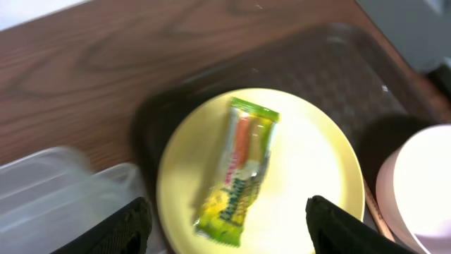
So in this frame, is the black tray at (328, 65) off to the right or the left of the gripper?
right

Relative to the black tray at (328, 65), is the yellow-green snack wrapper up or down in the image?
down

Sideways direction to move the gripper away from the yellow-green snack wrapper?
left

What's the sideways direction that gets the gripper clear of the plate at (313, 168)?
left

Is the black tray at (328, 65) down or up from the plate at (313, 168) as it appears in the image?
up

